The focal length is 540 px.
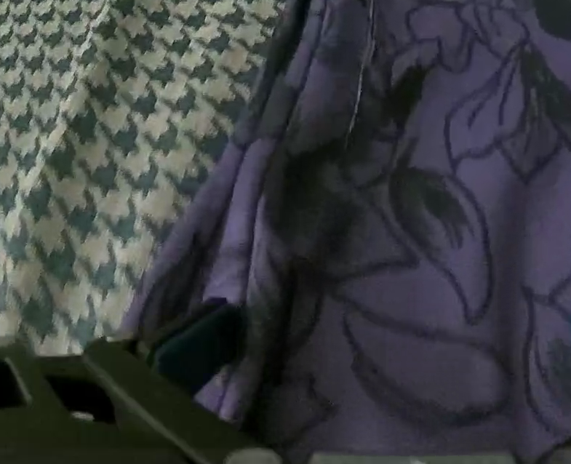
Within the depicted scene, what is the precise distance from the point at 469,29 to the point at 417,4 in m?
0.029

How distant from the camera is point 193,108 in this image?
0.244m

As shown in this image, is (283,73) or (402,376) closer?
(402,376)

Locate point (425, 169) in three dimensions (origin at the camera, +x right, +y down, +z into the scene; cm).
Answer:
(5.1, -2.3, 19.2)

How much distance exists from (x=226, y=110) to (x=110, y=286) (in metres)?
0.094

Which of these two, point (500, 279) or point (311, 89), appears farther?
point (311, 89)

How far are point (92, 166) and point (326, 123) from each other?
111 mm

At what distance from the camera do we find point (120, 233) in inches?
8.44

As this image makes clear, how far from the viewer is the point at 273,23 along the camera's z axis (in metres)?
0.275

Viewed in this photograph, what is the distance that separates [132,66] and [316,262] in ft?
0.540

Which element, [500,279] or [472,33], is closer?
[500,279]

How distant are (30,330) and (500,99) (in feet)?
0.686

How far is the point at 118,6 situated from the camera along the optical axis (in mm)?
295

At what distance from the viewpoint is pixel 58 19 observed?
0.318 meters

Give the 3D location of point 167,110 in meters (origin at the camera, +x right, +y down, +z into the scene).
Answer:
(-0.058, -0.056, 0.250)

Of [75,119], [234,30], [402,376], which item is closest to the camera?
[402,376]

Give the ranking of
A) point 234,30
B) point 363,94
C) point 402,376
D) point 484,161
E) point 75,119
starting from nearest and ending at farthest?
point 402,376
point 484,161
point 363,94
point 75,119
point 234,30

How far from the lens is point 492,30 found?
0.707ft

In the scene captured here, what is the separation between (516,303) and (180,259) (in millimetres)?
114

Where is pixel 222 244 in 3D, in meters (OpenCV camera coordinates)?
(-0.022, 0.005, 0.188)

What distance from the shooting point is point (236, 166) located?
0.205m

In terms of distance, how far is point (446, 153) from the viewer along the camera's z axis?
0.193 m

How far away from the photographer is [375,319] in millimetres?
166
